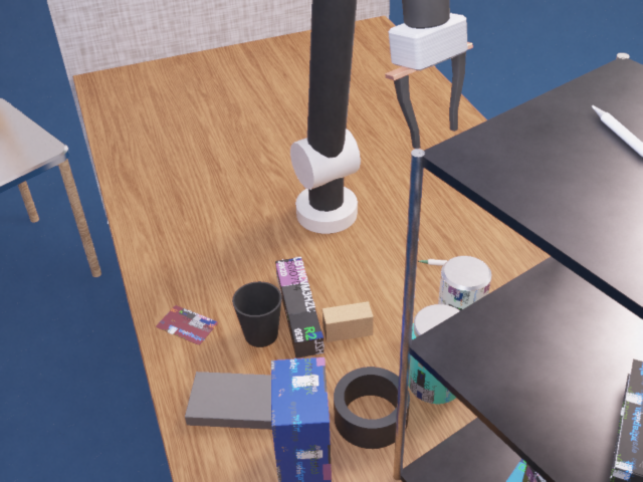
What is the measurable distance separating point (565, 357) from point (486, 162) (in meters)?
0.277

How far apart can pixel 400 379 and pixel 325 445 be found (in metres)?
0.125

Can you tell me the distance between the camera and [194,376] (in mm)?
1176

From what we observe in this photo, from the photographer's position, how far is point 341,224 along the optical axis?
1.400 metres

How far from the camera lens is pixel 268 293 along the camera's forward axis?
1.213 meters

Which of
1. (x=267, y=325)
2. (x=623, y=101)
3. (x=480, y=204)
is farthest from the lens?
(x=267, y=325)

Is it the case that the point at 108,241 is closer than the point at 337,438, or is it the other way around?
the point at 337,438

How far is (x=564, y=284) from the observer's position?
924 mm

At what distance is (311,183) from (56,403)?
1.113 meters

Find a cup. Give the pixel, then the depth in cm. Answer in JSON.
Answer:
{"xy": [258, 304], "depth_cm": 122.9}

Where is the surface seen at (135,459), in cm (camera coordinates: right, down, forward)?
(-45.5, 53.3, 191.6)

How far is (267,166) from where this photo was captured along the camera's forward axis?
61.87 inches

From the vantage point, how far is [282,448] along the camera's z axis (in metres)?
0.930

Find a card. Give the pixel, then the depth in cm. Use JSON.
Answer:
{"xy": [187, 324], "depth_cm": 125.3}

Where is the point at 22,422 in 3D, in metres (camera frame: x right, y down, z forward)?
(-0.764, 0.464, 2.008)

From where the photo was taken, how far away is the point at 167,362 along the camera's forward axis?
3.931 feet

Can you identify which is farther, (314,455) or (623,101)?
(314,455)

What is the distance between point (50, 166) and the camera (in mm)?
2090

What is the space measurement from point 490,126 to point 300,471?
492 mm

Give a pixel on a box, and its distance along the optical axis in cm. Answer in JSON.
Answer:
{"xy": [299, 307], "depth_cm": 122.3}
